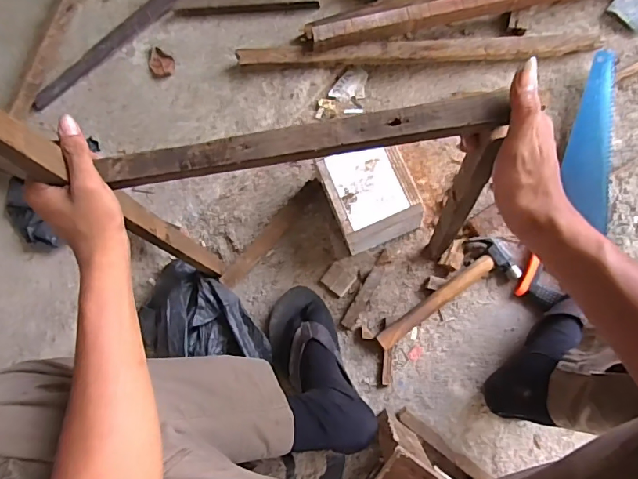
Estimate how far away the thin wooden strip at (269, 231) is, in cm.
78.8
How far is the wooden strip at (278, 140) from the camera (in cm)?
37.8
